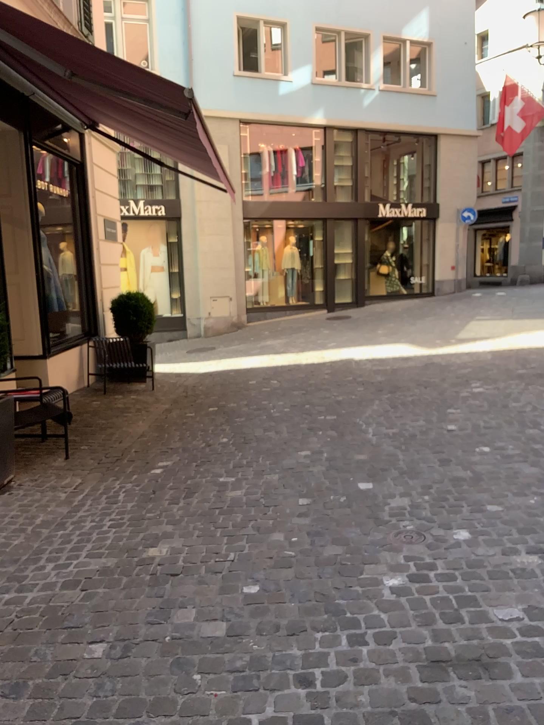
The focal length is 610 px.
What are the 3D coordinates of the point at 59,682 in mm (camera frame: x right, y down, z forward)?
(-729, 1100, 2068)

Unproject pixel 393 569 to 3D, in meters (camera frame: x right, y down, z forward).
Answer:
(0.53, 0.91, 2.64)

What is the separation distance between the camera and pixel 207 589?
260 cm

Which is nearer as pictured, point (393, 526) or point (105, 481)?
point (393, 526)

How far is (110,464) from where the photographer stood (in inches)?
183

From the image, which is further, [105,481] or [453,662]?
[105,481]

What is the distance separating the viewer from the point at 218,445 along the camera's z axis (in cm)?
494

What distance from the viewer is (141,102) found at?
14.3 ft

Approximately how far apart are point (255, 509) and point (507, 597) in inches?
59.5

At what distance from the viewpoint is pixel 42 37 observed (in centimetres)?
384

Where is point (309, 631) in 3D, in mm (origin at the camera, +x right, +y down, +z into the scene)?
(132, 1006, 2246)

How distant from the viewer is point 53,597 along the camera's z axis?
266 centimetres

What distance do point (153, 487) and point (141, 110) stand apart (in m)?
2.71

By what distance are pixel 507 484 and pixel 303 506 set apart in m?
1.20

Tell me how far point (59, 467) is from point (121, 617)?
2.46 meters

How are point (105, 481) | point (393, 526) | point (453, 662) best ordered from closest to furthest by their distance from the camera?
1. point (453, 662)
2. point (393, 526)
3. point (105, 481)

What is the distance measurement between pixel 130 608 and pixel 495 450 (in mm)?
2720

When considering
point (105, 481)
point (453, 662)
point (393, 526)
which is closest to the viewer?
point (453, 662)

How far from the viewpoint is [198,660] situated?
6.97 feet

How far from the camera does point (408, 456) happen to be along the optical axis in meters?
4.21

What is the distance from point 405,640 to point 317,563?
66cm

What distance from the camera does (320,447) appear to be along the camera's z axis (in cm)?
461
